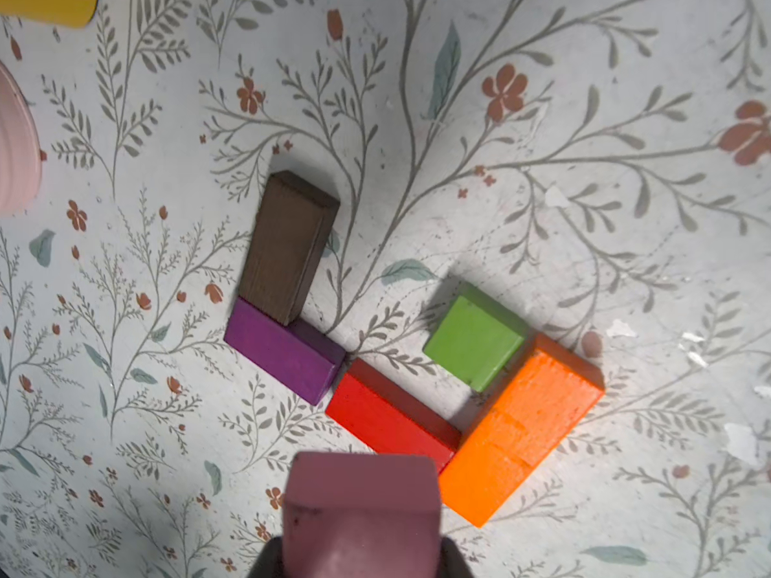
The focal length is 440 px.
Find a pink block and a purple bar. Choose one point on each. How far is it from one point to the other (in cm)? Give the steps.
Pink block: at (358, 534), depth ~ 7.7 cm
Purple bar: at (285, 348), depth ~ 21.1 cm
Gap across the image ~ 4.3 cm
Depth gap = 21.1 - 7.7 = 13.4 cm
Straight-line distance = sqrt(gap across the image**2 + depth gap**2) = sqrt(4.3**2 + 13.4**2) = 14.1 cm
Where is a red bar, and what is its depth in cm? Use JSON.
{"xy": [392, 415], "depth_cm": 20.2}
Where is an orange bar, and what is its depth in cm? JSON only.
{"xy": [519, 430], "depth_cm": 17.9}
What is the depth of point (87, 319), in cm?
28.7
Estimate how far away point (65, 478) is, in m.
0.374
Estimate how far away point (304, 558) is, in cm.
7.9
